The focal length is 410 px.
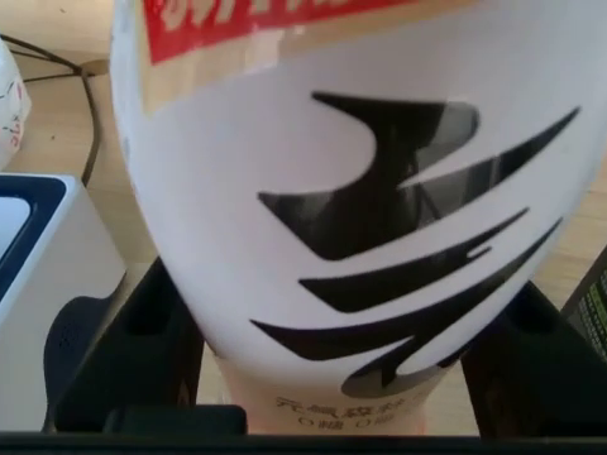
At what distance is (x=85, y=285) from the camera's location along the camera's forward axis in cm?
17.0

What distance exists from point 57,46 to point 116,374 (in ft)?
1.64

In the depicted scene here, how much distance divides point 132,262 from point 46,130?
18.6 cm

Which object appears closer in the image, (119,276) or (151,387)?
(151,387)

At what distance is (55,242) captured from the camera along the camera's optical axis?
0.15m

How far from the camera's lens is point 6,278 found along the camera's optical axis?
0.440 feet

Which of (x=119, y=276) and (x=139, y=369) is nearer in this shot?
(x=139, y=369)

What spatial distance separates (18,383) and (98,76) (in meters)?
0.34

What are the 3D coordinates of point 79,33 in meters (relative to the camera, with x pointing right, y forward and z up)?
(-0.241, 0.434, 0.209)

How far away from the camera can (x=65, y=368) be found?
6.11 inches

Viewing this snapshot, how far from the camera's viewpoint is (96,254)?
0.585 ft

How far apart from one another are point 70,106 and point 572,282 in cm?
38.7

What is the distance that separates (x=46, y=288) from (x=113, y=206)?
113 millimetres

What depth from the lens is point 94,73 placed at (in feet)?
1.29

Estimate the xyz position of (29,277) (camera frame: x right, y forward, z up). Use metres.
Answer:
(-0.093, 0.137, -0.017)

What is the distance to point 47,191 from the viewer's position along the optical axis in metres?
0.16

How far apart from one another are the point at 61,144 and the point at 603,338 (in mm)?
345

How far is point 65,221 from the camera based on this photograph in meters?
0.16

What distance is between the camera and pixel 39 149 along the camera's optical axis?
307mm

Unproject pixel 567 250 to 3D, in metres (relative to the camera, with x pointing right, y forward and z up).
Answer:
(0.131, 0.206, -0.012)
